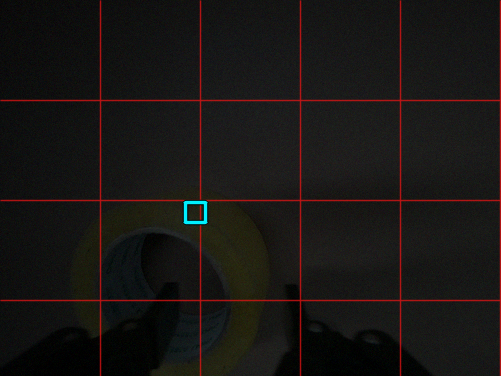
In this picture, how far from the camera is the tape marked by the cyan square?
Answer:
15.5cm
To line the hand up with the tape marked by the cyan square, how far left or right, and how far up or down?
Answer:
1.8cm to the left and 4.9cm up
